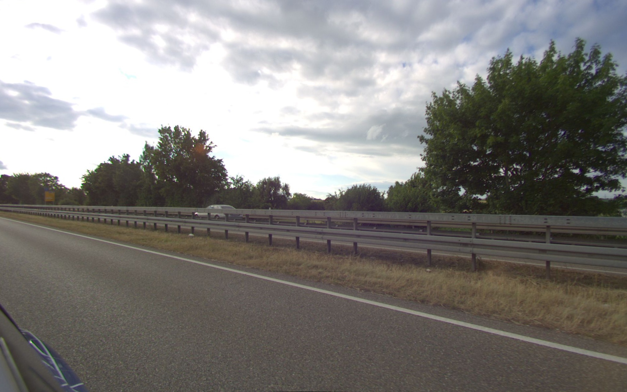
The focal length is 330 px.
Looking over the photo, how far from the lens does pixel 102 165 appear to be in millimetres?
56001

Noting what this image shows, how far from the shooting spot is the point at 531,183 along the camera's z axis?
16.5 metres

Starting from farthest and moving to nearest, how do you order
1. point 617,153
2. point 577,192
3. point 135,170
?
point 135,170
point 577,192
point 617,153

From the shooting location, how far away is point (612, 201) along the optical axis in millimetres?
15794

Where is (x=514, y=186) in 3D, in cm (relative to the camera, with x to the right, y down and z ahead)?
(1108, -46, 1750)

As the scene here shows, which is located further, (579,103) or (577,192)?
(577,192)

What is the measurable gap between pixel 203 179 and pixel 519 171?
95.4 ft

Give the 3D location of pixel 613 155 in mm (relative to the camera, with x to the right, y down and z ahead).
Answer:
(12358, -1527, 13205)

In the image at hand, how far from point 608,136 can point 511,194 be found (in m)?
4.90

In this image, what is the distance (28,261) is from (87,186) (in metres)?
65.5

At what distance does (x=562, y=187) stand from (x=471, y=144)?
4.66 metres

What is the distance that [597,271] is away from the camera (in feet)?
21.4

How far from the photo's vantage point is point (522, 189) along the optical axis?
55.0 ft

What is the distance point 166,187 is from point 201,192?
7.60 metres

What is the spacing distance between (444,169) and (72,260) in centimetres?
1752

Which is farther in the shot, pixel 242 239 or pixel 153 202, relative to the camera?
pixel 153 202

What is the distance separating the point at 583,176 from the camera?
1631cm

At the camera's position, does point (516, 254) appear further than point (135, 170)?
No

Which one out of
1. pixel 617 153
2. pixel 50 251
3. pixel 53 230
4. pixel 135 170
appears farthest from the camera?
pixel 135 170

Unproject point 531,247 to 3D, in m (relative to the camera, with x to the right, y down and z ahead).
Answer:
(4.15, 0.95, 6.06)

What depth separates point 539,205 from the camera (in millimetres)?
16148

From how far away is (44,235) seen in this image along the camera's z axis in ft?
49.4

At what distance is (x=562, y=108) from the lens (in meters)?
14.1
